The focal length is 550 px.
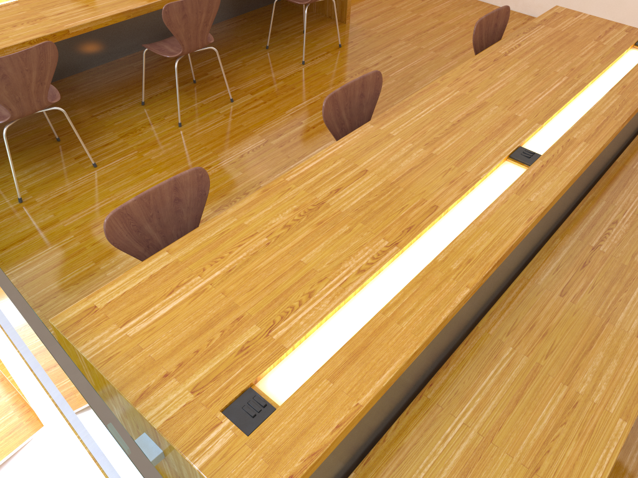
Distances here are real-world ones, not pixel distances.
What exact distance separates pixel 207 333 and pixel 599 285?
4.72 feet

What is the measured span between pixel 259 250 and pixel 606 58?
6.99 ft

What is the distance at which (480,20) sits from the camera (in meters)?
2.79

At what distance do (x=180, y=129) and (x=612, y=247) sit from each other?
7.65 ft

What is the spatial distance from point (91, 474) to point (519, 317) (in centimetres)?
164

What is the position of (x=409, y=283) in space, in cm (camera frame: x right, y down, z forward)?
(26, 13, 156)

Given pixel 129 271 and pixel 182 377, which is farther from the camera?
pixel 129 271

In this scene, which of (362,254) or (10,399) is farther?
(10,399)

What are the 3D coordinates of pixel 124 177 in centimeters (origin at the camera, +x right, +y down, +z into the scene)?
(-101, -32, 287)

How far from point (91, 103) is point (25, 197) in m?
0.93

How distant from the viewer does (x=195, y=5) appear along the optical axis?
292 centimetres

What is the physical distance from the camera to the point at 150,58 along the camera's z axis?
3894 mm

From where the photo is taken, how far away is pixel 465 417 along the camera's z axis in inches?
63.1

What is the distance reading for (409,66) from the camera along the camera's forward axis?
3932 millimetres

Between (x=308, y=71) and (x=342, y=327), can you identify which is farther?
(x=308, y=71)

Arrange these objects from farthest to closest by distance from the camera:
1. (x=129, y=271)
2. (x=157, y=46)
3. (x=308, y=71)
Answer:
(x=308, y=71), (x=157, y=46), (x=129, y=271)

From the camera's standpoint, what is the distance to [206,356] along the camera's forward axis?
4.45 feet

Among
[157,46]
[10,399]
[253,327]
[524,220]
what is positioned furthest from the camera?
[10,399]

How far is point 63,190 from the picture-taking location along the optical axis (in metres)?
2.77

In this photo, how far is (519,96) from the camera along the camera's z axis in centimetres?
239

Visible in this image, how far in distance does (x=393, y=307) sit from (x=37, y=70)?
1.98 meters

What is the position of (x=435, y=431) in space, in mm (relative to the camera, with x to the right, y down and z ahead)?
(330, 546, 1568)

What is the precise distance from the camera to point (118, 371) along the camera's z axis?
1.32m
